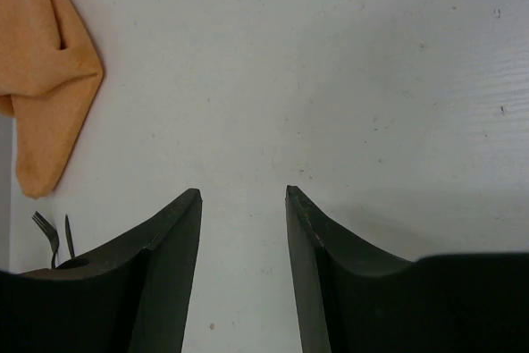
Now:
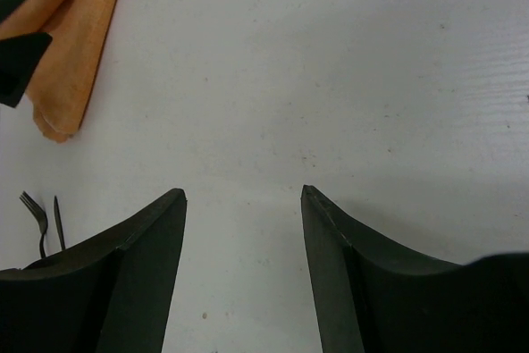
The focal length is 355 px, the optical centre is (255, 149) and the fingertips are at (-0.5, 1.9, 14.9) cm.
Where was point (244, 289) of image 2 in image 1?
[248, 298]
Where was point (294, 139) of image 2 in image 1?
[291, 153]
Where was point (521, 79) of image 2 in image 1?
[495, 91]
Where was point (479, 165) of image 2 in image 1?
[461, 172]
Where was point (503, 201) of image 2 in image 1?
[485, 205]
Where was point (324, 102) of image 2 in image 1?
[318, 117]
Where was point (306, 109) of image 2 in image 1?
[302, 124]
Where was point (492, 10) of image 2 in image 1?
[466, 30]
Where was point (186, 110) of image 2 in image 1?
[190, 129]
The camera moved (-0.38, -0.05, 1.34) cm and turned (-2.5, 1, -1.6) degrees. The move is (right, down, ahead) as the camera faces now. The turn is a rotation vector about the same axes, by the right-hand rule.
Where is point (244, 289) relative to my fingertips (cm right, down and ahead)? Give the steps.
In image 1: (248, 298)
Lens distortion: small
Corrected for the turn = (248, 298) rotated by (2.5, -1, 1.6) degrees = (238, 280)
Shift in y = 280 − 289 = -9 px, too small to triangulate
Depth by eye ≈ 23.5 cm
Right of the camera ≈ -0.8 cm
Down from the camera ≈ 9.4 cm
From the fingertips = (right, down, depth) − fingertips = (-0.8, 9.4, 23.5) − (-0.5, 1.9, 14.9) = (-0.3, 7.5, 8.6) cm
Would closing now pinch that exact spot? no
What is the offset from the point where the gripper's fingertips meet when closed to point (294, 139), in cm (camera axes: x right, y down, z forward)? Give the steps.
In image 1: (291, 153)
Lens distortion: small
Corrected for the turn = (291, 153) rotated by (2.5, -1, 1.6) degrees = (285, 138)
Shift in x = 285 − 294 = -9 px, too small to triangulate
Depth by eye ≈ 21.1 cm
Right of the camera = (x − centre x) × depth / focal length = (294 − 255) × 21.1 / 355 = 2.3 cm
Down from the camera = (y − centre y) × depth / focal length = (139 − 149) × 21.1 / 355 = -0.6 cm
From the fingertips = (right, down, depth) − fingertips = (2.3, -0.6, 21.1) − (-0.5, 1.9, 14.9) = (2.8, -2.5, 6.2) cm
Would closing now pinch that exact spot? no
